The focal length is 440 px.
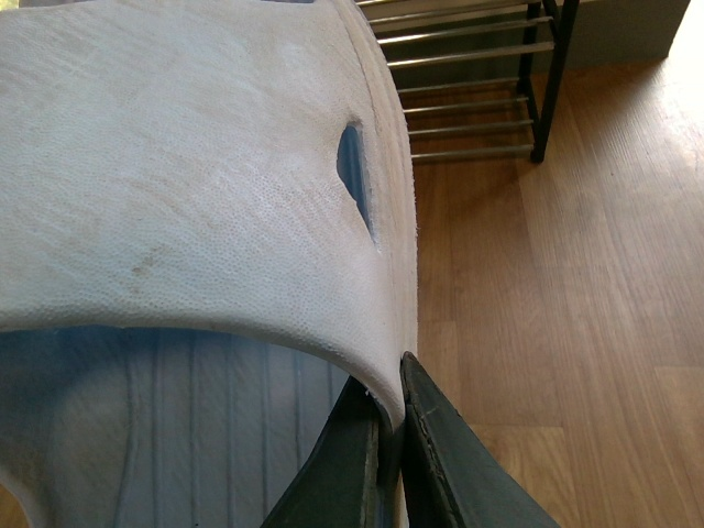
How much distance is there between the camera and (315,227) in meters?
0.069

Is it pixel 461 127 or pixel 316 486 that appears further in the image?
pixel 461 127

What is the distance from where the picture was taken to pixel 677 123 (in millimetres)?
689

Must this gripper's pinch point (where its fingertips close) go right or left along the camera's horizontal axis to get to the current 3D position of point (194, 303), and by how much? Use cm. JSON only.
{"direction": "left", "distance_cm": 2.9}

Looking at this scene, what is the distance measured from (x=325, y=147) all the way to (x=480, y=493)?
59mm

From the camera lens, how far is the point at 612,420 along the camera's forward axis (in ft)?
1.576

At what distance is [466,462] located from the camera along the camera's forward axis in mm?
66

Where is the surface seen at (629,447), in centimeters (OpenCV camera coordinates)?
(29.7, 19.0, 46.4)

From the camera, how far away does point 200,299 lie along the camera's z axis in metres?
0.057

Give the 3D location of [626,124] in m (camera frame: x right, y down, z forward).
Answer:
(0.448, -0.236, 0.709)

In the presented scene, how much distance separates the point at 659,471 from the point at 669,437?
3.9 cm

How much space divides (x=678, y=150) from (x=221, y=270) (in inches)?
31.83

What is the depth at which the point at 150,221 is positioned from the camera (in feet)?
0.197

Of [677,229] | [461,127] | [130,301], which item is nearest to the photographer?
[130,301]

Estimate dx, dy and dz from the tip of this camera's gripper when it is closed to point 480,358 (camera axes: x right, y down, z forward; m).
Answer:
(0.151, 0.088, 0.444)

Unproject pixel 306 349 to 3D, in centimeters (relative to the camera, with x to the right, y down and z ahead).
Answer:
(-0.7, 1.2, 6.4)

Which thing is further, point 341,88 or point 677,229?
point 677,229

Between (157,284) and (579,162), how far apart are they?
751 millimetres

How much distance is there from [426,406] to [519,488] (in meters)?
0.020

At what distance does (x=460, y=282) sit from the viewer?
607 millimetres

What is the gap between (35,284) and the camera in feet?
0.183

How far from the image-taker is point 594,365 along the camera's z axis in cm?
51.4

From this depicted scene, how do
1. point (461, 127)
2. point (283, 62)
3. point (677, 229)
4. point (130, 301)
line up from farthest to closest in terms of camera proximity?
point (461, 127) > point (677, 229) > point (283, 62) > point (130, 301)

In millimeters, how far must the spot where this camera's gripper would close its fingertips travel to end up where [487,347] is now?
485

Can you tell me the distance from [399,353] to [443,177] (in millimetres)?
669

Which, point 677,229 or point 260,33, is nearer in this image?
point 260,33

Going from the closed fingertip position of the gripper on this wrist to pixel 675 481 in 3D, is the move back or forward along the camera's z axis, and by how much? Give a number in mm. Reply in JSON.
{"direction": "forward", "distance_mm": 340}
